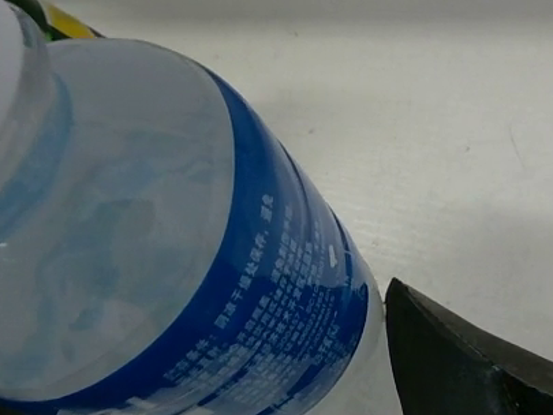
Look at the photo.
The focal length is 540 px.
Please report the left/right offset of the blue-labelled bottle from the gripper. A rough figure will do.
11mm to the left
Tell me how far into the scene the blue-labelled bottle sits, measured from the camera. A rough figure will do.
71mm
